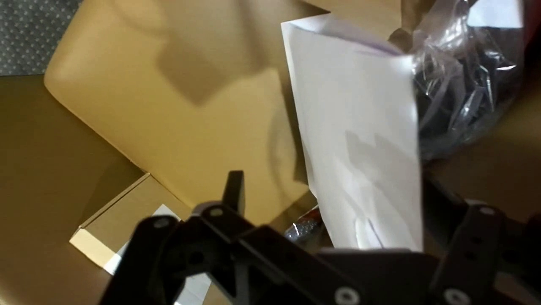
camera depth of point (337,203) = 26 centimeters.
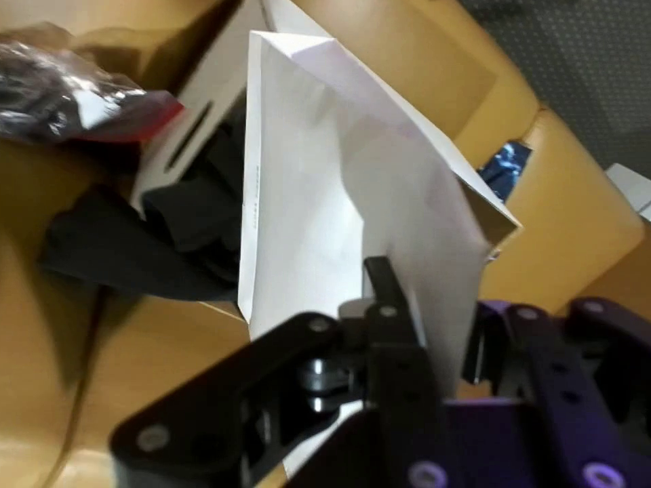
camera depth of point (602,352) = 11 centimeters.
